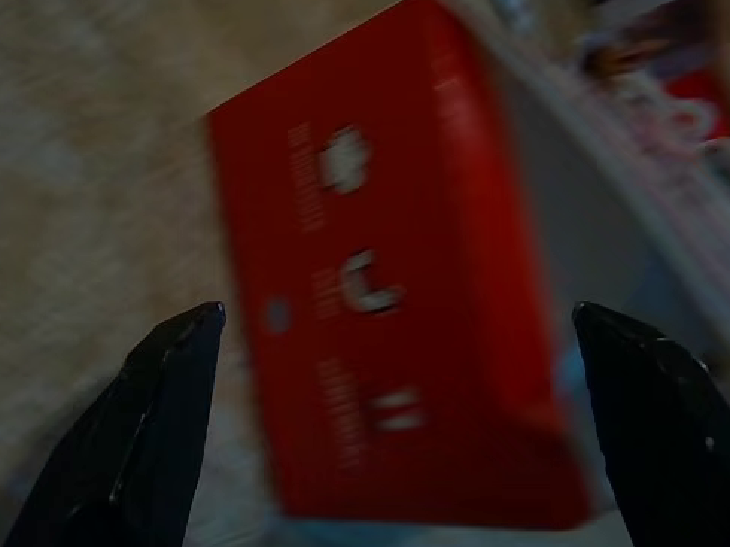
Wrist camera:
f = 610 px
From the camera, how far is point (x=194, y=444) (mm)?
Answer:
That's 93 mm.
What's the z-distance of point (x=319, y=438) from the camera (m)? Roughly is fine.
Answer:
Around 0.14 m.
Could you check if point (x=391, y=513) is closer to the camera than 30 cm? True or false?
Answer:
True.
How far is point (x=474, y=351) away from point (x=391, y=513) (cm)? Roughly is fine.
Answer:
It's about 4 cm.
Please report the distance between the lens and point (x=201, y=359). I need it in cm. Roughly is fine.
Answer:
10 cm or so.
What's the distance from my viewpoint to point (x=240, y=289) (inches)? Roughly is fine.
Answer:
Looks like 6 in.
